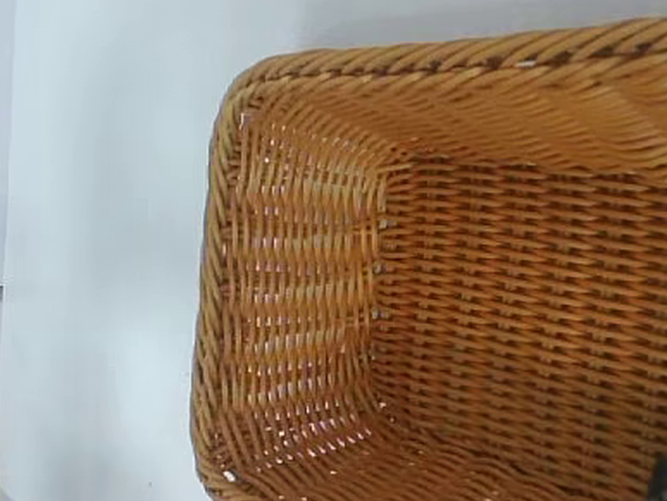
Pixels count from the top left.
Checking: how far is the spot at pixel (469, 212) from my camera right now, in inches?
14.6
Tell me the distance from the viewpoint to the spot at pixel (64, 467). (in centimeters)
67.7
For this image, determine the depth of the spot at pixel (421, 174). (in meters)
0.389
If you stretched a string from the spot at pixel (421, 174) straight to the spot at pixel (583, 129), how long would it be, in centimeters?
10.7
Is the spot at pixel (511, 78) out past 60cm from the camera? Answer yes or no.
no
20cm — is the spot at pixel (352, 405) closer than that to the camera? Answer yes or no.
no
